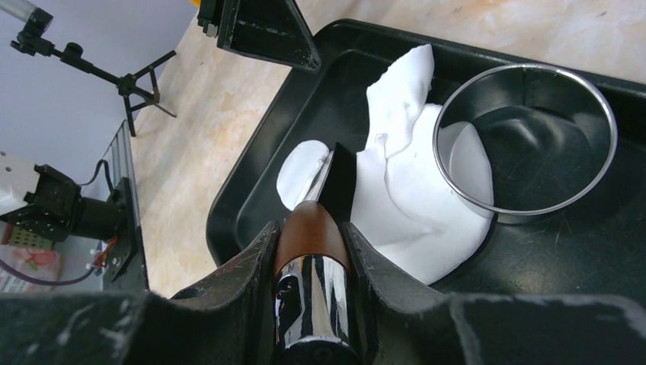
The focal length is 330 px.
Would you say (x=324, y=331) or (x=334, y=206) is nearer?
(x=324, y=331)

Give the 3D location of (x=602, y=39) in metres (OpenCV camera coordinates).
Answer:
(0.143, -0.074, 0.167)

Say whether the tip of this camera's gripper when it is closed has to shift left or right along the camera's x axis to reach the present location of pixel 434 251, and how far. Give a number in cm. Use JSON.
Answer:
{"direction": "right", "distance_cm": 6.5}

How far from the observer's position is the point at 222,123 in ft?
1.383

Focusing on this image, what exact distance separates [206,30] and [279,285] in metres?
0.218

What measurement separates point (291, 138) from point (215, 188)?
126 mm

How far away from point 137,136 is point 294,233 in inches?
25.65

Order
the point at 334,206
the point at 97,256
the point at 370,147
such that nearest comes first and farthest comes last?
1. the point at 334,206
2. the point at 370,147
3. the point at 97,256

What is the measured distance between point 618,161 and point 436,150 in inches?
3.21

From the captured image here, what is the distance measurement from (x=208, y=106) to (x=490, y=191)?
1.319ft

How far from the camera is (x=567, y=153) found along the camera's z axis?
161 millimetres

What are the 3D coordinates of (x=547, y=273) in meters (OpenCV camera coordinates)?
(0.105, 0.042, 0.153)

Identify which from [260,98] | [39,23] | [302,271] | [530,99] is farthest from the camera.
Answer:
[39,23]

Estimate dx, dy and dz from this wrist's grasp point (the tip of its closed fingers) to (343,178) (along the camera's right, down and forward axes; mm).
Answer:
(17, -25, 73)

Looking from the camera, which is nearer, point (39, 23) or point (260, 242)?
point (260, 242)

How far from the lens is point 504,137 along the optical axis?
7.21 inches

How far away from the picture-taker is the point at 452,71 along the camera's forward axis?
0.683ft

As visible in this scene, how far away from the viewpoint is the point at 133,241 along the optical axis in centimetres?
49.3

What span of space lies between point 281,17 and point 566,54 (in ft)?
0.621

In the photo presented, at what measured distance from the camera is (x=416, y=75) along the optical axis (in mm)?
206

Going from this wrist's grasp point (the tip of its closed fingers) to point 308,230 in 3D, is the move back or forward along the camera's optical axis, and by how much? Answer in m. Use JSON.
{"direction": "back", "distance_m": 0.028}

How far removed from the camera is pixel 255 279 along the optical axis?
0.089 m

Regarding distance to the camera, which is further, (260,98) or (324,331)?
(260,98)

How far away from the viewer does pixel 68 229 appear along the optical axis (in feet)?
1.540

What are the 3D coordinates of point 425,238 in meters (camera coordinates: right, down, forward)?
(0.057, 0.030, 0.184)

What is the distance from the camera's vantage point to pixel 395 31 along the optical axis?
0.761 feet

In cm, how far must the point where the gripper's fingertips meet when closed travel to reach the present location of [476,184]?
9.2
